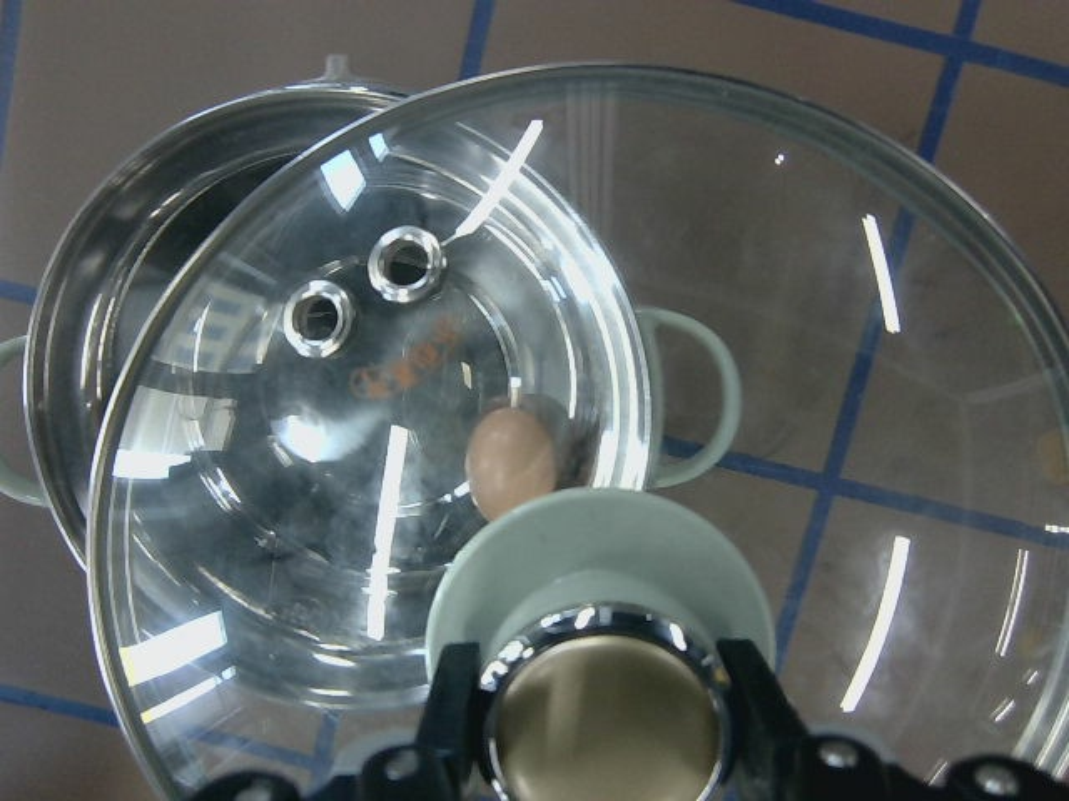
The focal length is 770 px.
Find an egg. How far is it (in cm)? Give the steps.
Location: (510, 463)
Edges: (468, 478), (550, 437)
Span in pixels = sqrt((550 - 468)^2 + (478 - 437)^2) = 92 px
Actual span ≈ 3.5 cm
Depth = focal length * actual span / span in pixels = 770 * 3.5 / 92 = 29.3 cm
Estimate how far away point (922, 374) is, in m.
0.399
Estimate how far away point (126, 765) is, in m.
0.466
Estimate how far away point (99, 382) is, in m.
0.323
